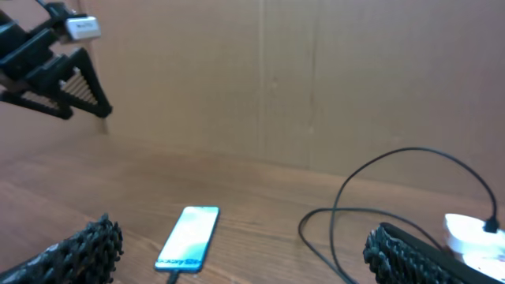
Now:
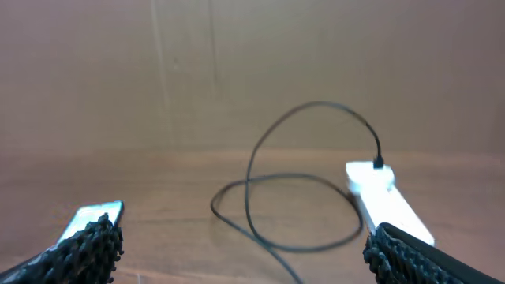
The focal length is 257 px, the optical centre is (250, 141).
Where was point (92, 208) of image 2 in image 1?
[195, 209]
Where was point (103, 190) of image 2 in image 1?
[203, 192]
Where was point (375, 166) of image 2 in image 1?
[486, 229]
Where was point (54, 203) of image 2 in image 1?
[166, 195]
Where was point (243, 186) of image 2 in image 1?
[329, 214]
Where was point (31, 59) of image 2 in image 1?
[160, 72]
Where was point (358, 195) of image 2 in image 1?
[459, 253]
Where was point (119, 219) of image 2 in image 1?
[216, 224]
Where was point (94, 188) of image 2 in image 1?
[195, 188]
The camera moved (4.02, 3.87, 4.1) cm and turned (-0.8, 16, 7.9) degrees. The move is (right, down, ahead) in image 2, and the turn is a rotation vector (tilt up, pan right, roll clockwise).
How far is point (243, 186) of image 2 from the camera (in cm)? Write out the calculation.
Match in image 1: (329, 214)
Lens distortion: small
Corrected for the turn = (329, 214) rotated by (0.8, -16, -7.9) degrees = (263, 201)
Disparity in x = 263 - 243 = 20 px
Pixels from centre = 263 - 250 = 13 px
Depth = (focal length · move right - pixels from centre · move ahead) / disparity = (257 · 4.02 - 13 · 4.1) / 20 = (1033.14 - 53.3) / 20 = 979.84 / 20 = 49.0 cm
